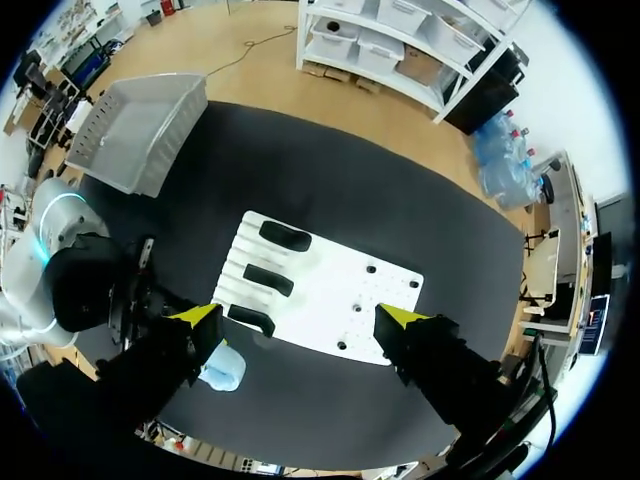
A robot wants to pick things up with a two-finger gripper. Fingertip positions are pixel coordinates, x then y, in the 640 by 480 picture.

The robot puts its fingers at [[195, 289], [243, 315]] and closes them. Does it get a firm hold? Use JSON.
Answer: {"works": false, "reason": "finger_hits_object"}

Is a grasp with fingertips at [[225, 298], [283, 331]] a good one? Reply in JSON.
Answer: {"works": true}

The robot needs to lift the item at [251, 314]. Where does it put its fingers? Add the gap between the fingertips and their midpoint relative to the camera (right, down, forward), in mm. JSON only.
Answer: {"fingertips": [[248, 330], [258, 303]], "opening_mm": 43, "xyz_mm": [-73, 113, 264]}

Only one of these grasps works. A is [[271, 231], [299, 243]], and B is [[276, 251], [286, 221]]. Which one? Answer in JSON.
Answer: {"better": "B", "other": "too_narrow"}

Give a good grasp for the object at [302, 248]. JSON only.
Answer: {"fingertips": [[278, 254], [291, 222]]}

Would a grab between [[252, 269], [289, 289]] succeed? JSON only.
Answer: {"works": false, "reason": "slips"}

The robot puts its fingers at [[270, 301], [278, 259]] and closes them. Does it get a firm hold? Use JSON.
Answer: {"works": true}

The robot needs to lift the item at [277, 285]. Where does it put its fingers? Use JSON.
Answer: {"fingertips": [[264, 293], [275, 264]]}

